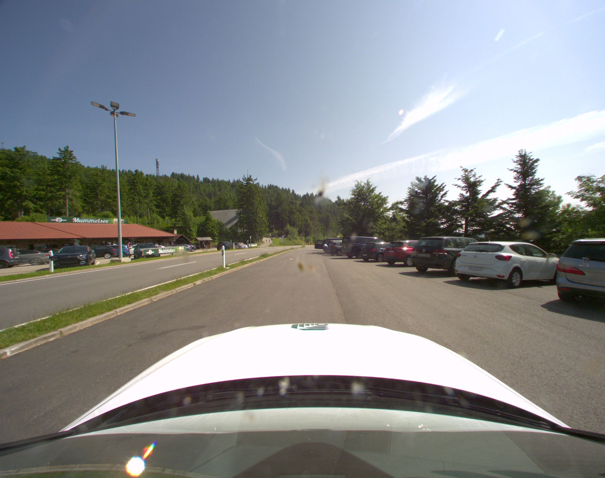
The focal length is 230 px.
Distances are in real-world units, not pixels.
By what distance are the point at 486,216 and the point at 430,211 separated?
4.01 metres

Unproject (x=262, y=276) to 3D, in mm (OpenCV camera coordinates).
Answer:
(-1870, 1626, 9602)

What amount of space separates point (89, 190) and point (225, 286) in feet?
313

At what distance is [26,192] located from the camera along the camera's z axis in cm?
5468

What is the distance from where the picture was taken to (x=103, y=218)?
1783 inches

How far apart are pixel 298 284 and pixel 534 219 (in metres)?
20.7

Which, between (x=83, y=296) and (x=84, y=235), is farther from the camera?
(x=84, y=235)

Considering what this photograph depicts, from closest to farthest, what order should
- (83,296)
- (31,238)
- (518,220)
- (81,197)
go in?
(83,296), (518,220), (31,238), (81,197)

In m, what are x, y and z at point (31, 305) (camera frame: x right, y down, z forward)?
(-6.81, 1.66, 5.59)

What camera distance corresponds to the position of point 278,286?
753 cm

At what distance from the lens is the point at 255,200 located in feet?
225

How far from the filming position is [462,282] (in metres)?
8.07

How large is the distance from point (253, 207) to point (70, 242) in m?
40.9

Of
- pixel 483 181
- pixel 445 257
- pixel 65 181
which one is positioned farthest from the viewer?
pixel 65 181

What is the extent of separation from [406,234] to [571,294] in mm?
17967

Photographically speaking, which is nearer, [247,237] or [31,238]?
[31,238]

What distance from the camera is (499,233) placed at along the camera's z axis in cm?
1979

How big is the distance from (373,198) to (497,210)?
12.3m

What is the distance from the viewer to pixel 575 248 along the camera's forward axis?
17.3 ft

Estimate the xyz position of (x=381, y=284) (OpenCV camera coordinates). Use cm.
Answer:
(256, 157, 773)

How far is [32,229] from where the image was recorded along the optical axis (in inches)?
1428

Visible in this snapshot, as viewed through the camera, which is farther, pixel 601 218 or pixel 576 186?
pixel 576 186

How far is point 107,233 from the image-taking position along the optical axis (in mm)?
42237
